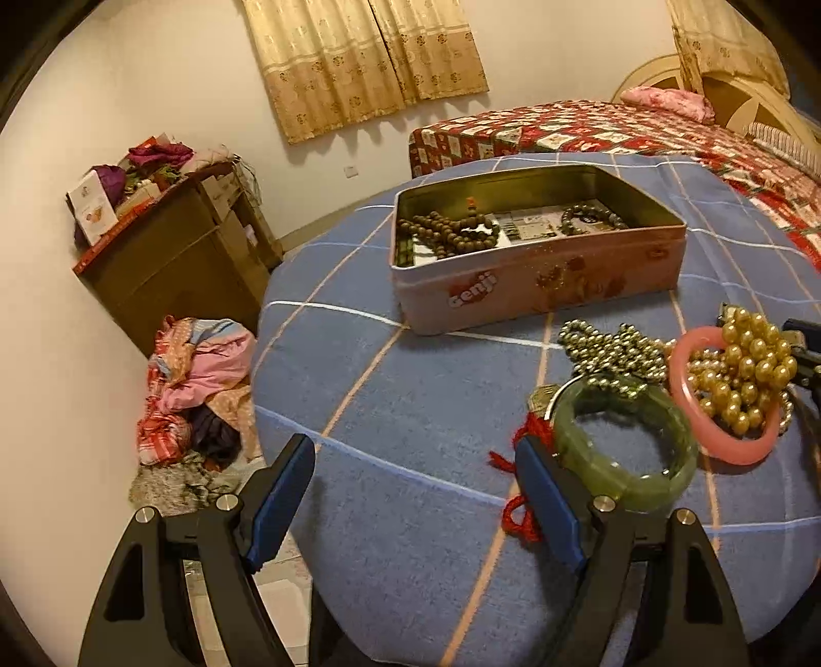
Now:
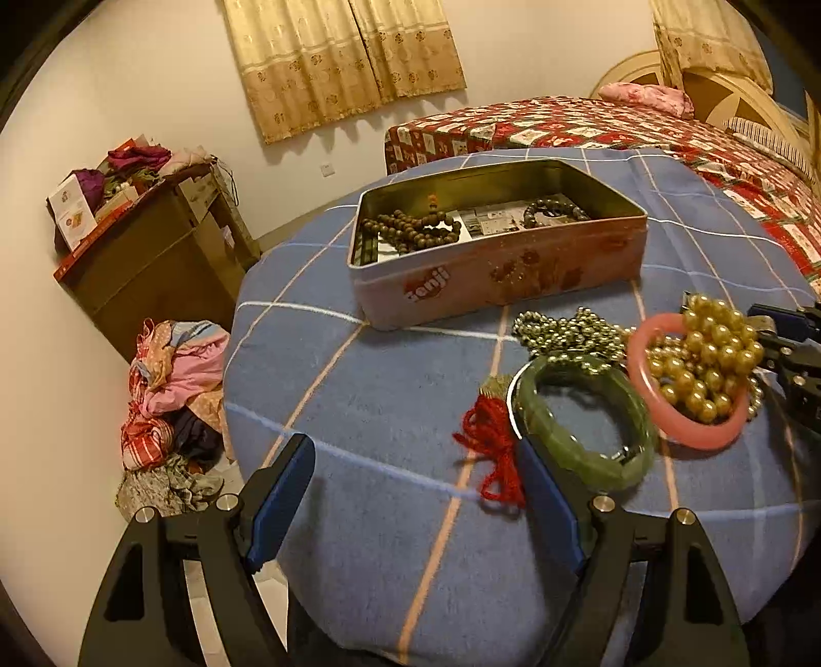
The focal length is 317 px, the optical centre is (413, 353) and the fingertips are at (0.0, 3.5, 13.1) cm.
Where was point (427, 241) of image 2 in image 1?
[466, 244]
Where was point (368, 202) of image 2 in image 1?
[403, 203]
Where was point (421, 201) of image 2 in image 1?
[456, 204]
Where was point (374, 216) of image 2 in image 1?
[410, 217]
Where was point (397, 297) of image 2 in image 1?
[442, 301]
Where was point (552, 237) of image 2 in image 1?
[595, 244]
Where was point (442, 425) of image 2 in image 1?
[490, 436]
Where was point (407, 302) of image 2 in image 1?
[451, 306]
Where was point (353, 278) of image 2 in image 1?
[395, 280]
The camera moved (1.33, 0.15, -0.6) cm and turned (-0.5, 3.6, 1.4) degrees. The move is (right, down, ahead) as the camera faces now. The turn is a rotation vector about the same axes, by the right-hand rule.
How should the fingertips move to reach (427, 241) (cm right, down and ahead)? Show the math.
Match in image 1: (466, 244)
Lens distortion: too large to triangulate
Estimated depth ~ 23.0 cm
Right of the camera ~ 1.0 cm
Down from the camera ~ -8.5 cm
From the fingertips = (right, down, depth) - fingertips = (1.0, -8.5, 23.0) - (0.0, 3.5, 13.1) = (1.0, -12.0, 9.9) cm
Between the fingers? no
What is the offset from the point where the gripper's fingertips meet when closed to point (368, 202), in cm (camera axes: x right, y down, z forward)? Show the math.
Match in image 1: (403, 203)
Lens distortion: too large to triangulate
Estimated depth ~ 26.8 cm
Right of the camera ~ -4.3 cm
Down from the camera ~ -14.0 cm
From the fingertips = (right, down, depth) - fingertips = (-4.3, -14.0, 26.8) - (0.0, 3.5, 13.1) = (-4.3, -17.5, 13.7) cm
Between the fingers? no
